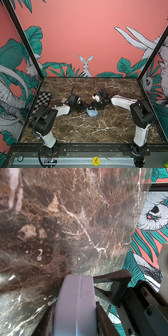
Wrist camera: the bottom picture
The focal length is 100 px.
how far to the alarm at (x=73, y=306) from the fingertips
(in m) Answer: around 0.005 meters
